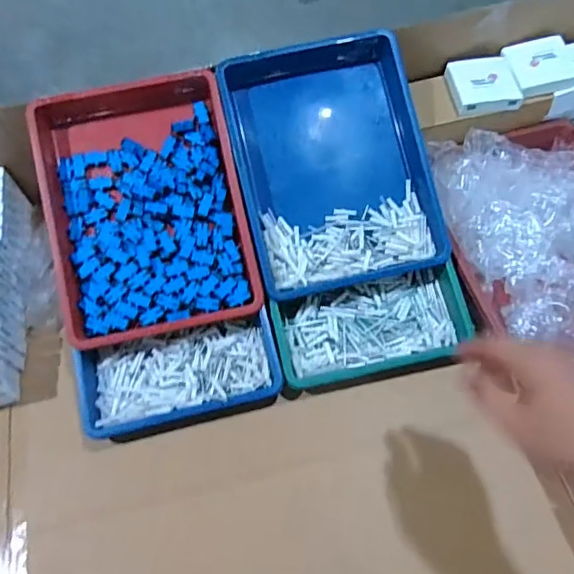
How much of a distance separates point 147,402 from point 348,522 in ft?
0.885

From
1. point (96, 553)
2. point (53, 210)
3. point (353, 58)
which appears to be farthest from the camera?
point (353, 58)

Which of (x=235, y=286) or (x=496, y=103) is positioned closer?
(x=235, y=286)

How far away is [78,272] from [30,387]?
16.3cm

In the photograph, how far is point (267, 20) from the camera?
2190 millimetres

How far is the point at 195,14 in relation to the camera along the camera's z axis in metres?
2.197

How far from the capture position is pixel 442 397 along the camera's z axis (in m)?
0.595

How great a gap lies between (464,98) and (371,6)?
1.744 meters

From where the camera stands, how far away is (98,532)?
56.5cm

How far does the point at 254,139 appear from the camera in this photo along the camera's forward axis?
2.174ft

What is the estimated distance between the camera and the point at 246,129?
660mm

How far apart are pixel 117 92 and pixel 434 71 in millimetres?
442

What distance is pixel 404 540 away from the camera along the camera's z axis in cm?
54.1

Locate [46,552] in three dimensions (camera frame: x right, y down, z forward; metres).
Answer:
(-0.262, 0.289, 0.548)

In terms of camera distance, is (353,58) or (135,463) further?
(353,58)

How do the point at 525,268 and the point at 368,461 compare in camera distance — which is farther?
the point at 525,268

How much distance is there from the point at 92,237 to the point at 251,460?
0.337m

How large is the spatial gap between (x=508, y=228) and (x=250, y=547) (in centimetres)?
49.7

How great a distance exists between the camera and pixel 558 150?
2.462 ft

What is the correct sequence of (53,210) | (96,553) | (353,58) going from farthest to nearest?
(353,58)
(53,210)
(96,553)

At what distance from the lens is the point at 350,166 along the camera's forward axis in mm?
671

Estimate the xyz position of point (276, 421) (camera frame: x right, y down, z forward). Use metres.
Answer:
(-0.013, 0.163, 0.609)

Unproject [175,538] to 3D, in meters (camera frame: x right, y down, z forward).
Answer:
(-0.125, 0.281, 0.561)
